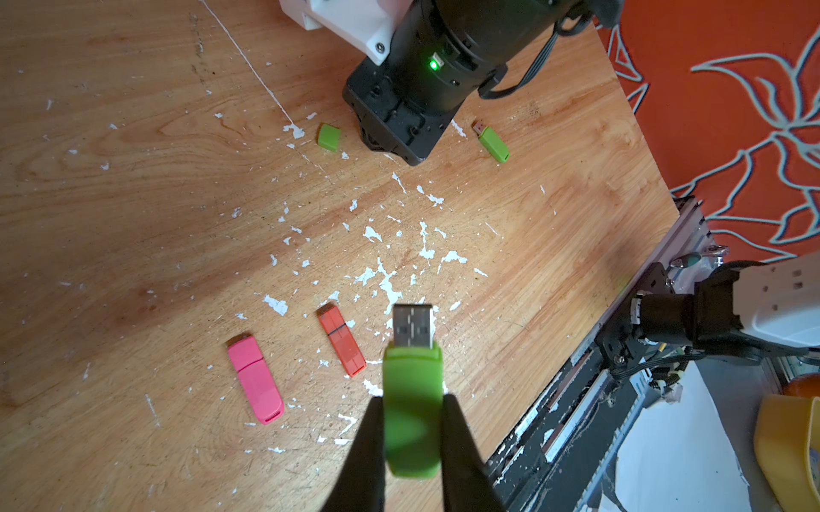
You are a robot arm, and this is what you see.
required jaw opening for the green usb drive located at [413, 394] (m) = 0.018
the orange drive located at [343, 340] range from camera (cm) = 23.6
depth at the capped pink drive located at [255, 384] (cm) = 20.7
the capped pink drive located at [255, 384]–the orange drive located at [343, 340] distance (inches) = 2.6
